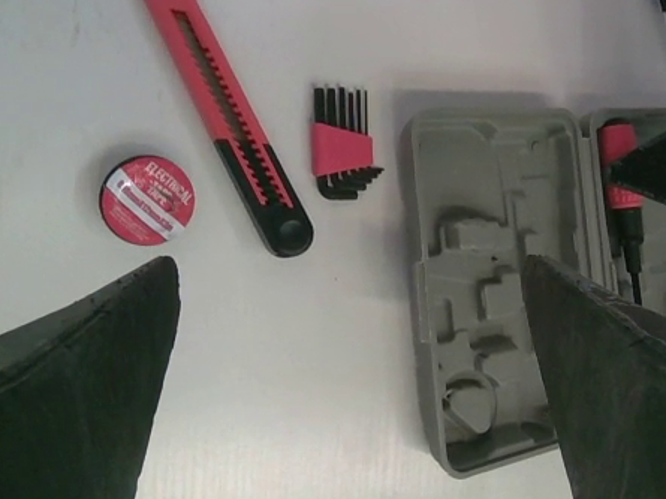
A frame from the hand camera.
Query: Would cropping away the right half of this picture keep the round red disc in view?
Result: Yes.
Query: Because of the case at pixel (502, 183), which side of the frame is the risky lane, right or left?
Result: Right.
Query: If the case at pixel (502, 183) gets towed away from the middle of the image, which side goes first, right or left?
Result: Right.
